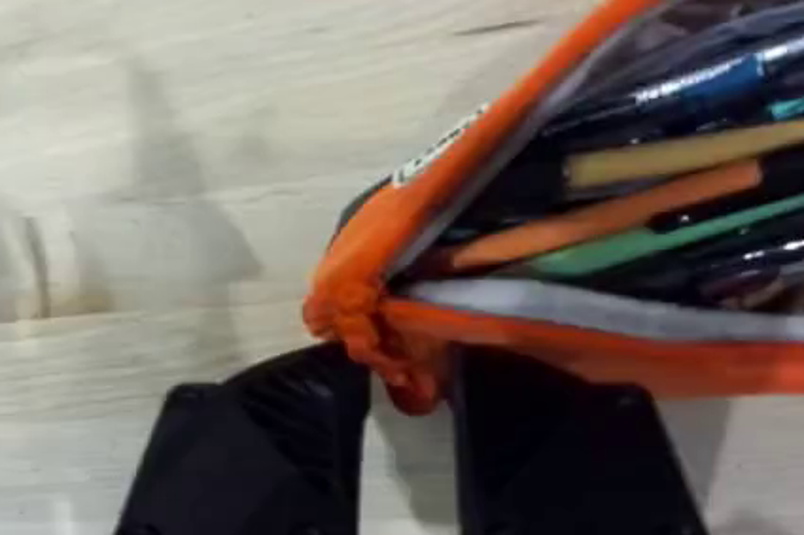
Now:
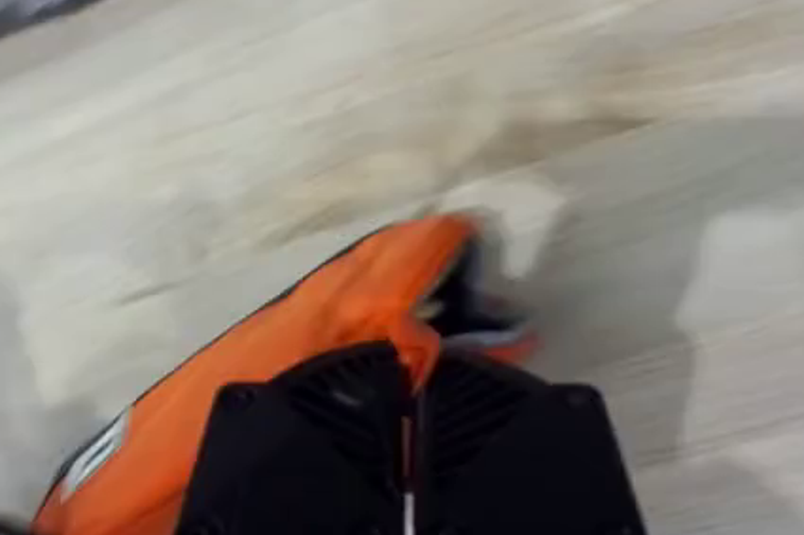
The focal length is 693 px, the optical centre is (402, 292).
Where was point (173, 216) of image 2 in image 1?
out of view
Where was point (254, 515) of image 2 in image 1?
on the gripper
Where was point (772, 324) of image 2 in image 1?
out of view
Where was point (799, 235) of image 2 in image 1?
out of view
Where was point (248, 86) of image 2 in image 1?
out of view
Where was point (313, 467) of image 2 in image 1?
on the gripper
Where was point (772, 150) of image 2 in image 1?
out of view
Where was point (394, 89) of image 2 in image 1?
out of view
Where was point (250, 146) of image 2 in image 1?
out of view
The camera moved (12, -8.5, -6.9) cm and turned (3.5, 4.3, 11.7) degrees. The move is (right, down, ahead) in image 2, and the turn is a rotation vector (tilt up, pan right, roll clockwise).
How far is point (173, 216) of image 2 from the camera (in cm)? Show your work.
Same point in image 1: out of view, so can't triangulate
Depth by eye ~ 32.4 cm
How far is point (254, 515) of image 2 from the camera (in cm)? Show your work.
Same point in image 1: it moves with the camera, so can't triangulate
Depth by eye ~ 12.0 cm
